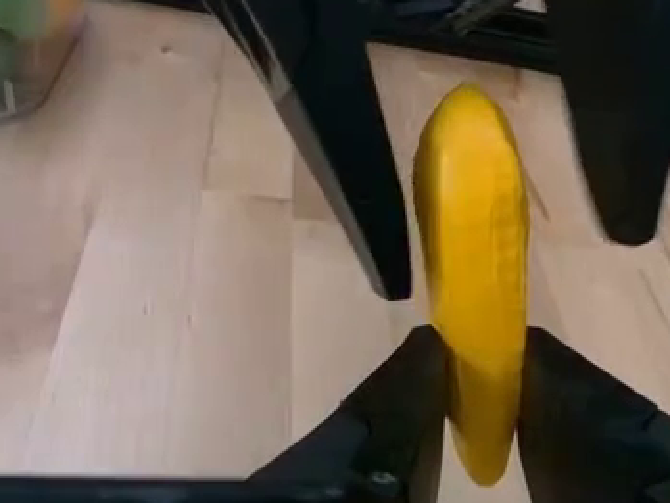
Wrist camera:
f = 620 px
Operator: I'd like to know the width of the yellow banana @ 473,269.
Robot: Something like 1.6 centimetres.
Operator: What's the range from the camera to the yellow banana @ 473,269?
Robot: The yellow banana @ 473,269 sits about 9.6 centimetres away.
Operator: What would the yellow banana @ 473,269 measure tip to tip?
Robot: It measures roughly 6.4 centimetres.
